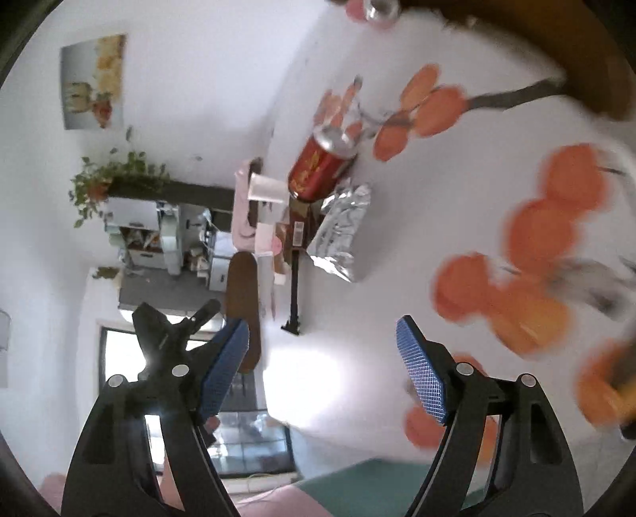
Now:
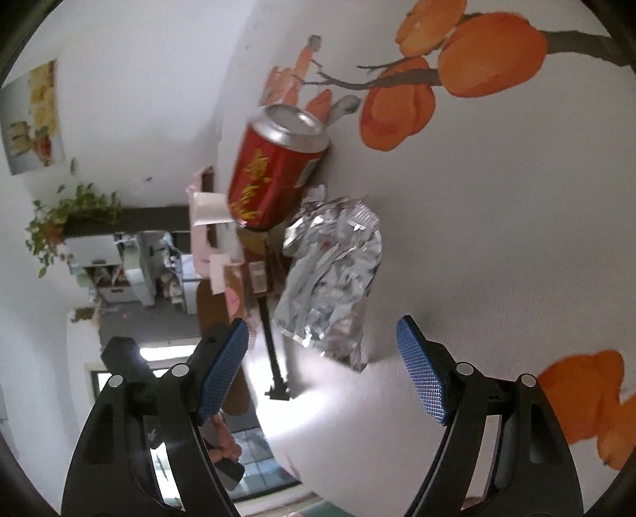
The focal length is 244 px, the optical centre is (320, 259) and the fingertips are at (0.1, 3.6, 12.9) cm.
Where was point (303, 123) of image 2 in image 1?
[343, 140]
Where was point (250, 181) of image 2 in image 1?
[307, 168]
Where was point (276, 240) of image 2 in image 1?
[315, 208]
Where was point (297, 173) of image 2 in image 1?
[335, 169]
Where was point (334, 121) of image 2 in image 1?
[361, 141]
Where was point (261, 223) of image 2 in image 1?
[308, 196]
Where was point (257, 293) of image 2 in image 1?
[294, 246]
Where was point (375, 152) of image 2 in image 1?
[378, 162]
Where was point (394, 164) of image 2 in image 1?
[387, 169]
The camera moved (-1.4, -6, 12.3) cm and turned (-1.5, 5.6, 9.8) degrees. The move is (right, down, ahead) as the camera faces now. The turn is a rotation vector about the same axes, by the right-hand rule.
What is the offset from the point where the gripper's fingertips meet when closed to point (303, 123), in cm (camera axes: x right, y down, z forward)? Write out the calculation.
Same point in image 1: (343, 140)
Lens distortion: too large to triangulate
Depth by eye ≈ 17.8 cm
Right of the camera ≈ -1.3 cm
Down from the camera ≈ -11.2 cm
From the fingertips = (right, down, depth) − fingertips = (-1.3, -11.2, 17.8) − (0.1, 3.6, 12.9) = (-1.4, -14.8, 4.9) cm
Would the fingertips close on that exact spot? no
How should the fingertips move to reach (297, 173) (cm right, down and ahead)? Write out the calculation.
Same point in image 1: (335, 169)
Lens distortion: too large to triangulate
Depth by eye ≈ 18.6 cm
Right of the camera ≈ -1.8 cm
Down from the camera ≈ -6.8 cm
From the fingertips = (right, down, depth) − fingertips = (-1.8, -6.8, 18.6) − (0.1, 3.6, 12.9) = (-1.9, -10.4, 5.7) cm
Would the fingertips close on that exact spot? no
